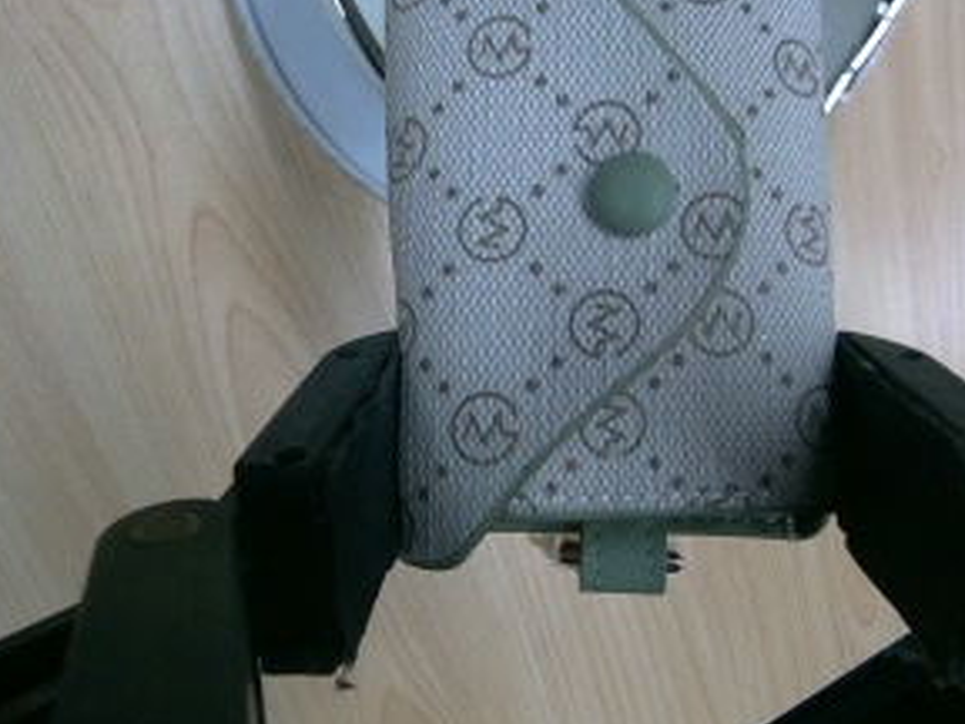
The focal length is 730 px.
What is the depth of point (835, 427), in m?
0.09
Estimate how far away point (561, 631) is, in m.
0.28
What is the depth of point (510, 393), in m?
0.08
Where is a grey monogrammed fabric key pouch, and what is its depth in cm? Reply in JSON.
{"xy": [614, 219], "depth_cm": 8.0}
